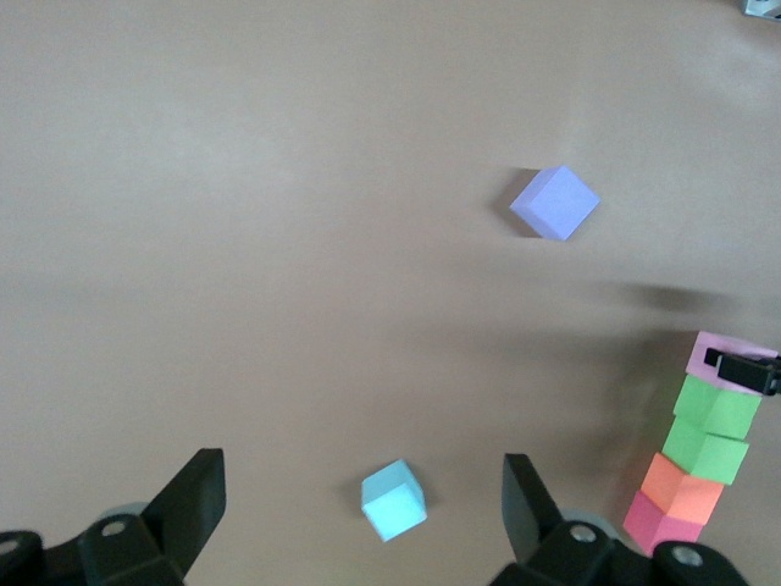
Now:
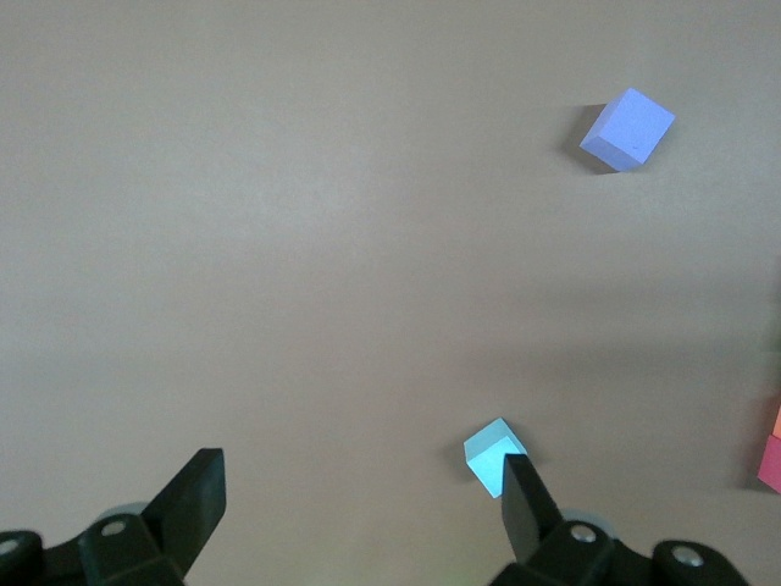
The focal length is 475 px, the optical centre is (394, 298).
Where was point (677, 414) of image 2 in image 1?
[564, 468]
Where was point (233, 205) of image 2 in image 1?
[141, 214]
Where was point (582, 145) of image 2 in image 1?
[512, 208]
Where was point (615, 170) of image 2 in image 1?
[540, 236]
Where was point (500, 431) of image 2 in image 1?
[400, 472]
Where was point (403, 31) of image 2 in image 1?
[349, 58]
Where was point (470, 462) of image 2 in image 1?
[366, 504]
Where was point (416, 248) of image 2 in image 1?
[337, 285]
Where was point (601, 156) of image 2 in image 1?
[528, 222]
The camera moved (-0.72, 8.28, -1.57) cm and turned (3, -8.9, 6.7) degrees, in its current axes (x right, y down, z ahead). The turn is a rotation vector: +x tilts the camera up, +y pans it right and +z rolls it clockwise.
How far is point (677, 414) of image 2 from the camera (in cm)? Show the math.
In image 1: (564, 468)
Lens distortion: small
Corrected for the turn = (564, 468) rotated by (-3, 8.9, -6.7) degrees = (680, 483)
Shift in y = 483 − 414 = 69 px
Pixels from centre = 483 − 298 = 185 px
Depth = (focal length × move down − pixels from centre × move ahead) / shift = (475 × 8.28 − 185 × (-1.57)) / 69 = (3933 − (-290.45)) / 69 = 4223.45 / 69 = 61.2 cm
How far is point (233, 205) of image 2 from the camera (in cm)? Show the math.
In image 1: (141, 214)
Lens distortion: small
Corrected for the turn = (141, 214) rotated by (-3, 8.9, -6.7) degrees = (224, 268)
Shift in y = 268 − 205 = 63 px
Pixels from centre = 268 − 298 = -30 px
Depth = (focal length × move down − pixels from centre × move ahead) / shift = (475 × 8.28 − (-30) × (-1.57)) / 63 = (3933 − 47.1) / 63 = 3885.9 / 63 = 61.7 cm
